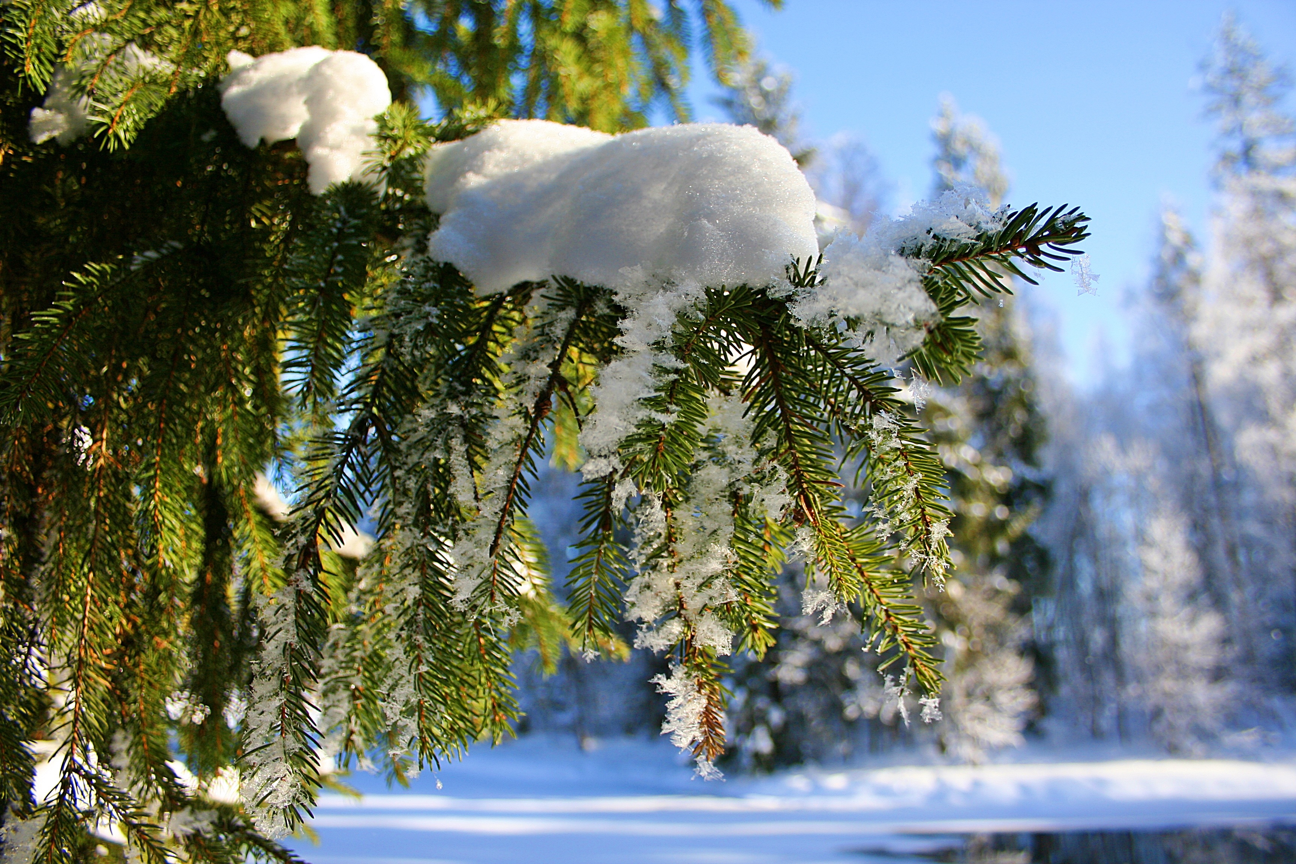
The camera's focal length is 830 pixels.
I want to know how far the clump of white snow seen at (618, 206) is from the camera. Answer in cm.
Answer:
42.3
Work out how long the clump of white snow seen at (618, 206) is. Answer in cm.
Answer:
20.0
